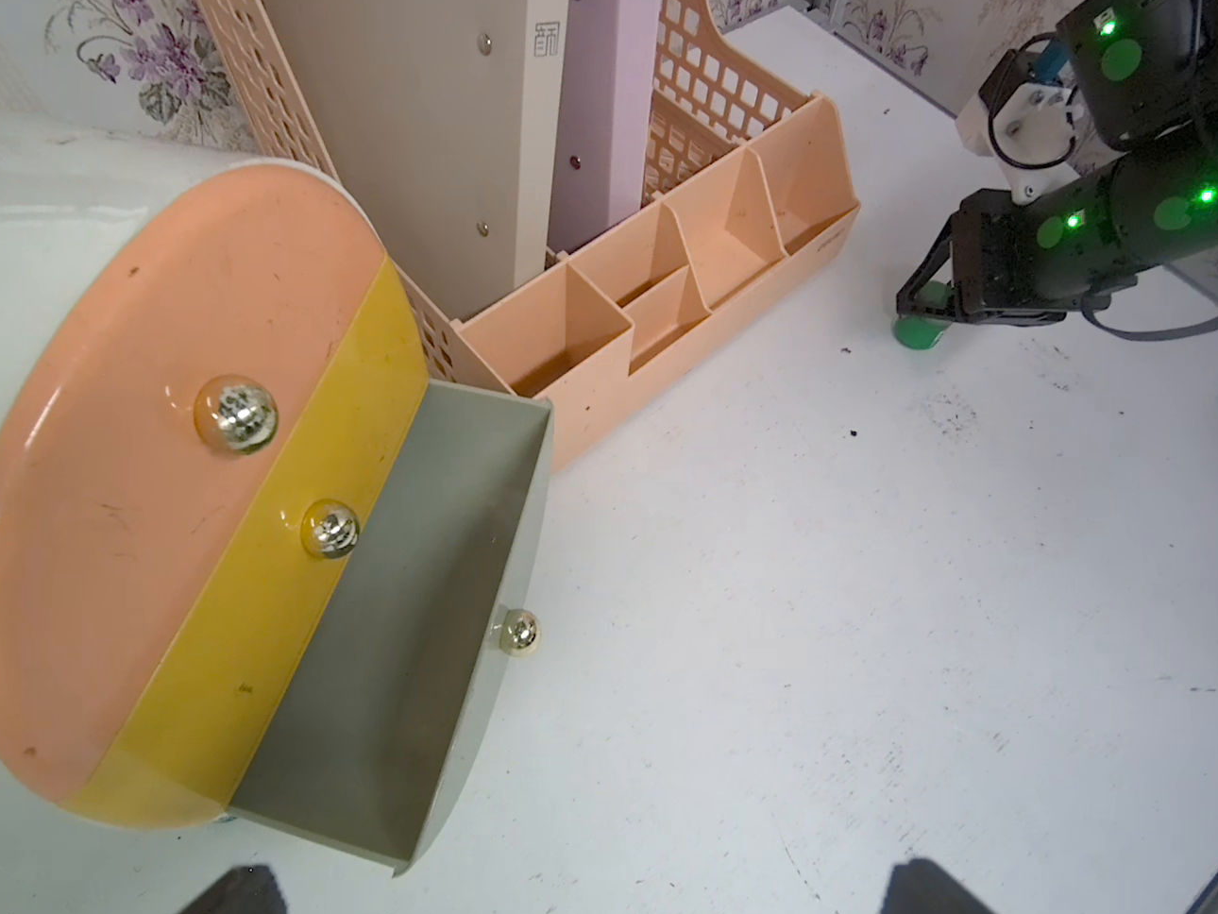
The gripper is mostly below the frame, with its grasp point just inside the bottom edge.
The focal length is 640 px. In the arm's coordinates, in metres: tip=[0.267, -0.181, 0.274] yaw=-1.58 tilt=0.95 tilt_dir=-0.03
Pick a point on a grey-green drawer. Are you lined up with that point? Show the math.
Grey-green drawer: at (395, 583)
Where the gripper would land if it went straight down: (572, 890)
Offset right in the image ~ -0.084 m
Offset up in the image ~ 0.118 m
Image right, in the arm's axes = (cos(yaw), sin(yaw)) = (cos(-1.58), sin(-1.58)) = (-0.009, -1.000)
Image up, in the arm's axes = (-sin(yaw), cos(yaw)) = (1.000, -0.009)
Move = offset right * image right + offset up * image up = -0.084 * (-0.009, -1.000) + 0.118 * (1.000, -0.009) = (0.119, 0.083) m
New position = tip + move = (0.267, -0.181) + (0.119, 0.083) = (0.386, -0.098) m
Length of the move = sqrt(0.119**2 + 0.083**2) = 0.145 m
Lined up (within 0.02 m)? 0.145 >= 0.02, so no
